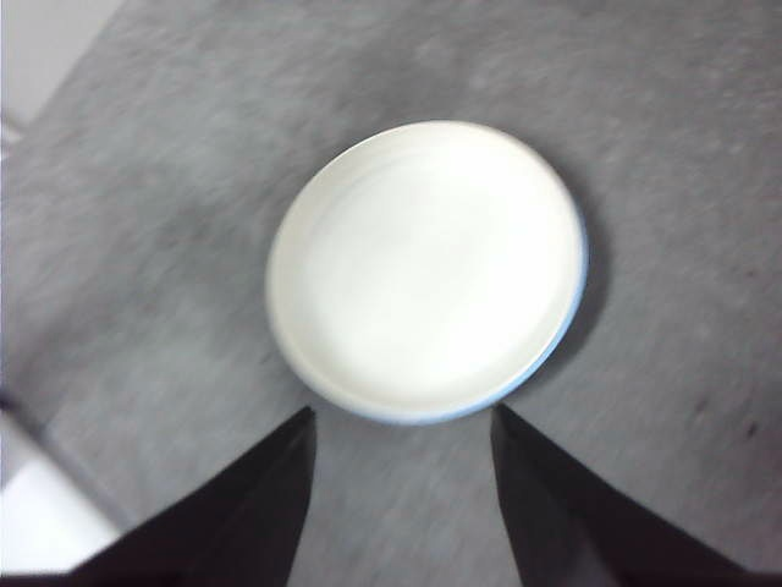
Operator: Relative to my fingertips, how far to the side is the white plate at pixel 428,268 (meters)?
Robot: 0.018 meters right, approximately.
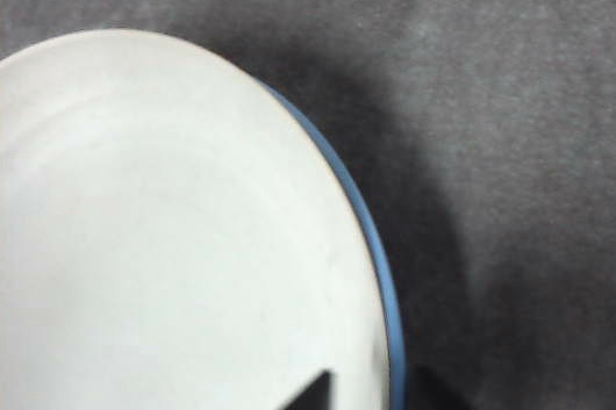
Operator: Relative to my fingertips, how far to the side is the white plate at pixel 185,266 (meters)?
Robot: 0.059 meters left, approximately.
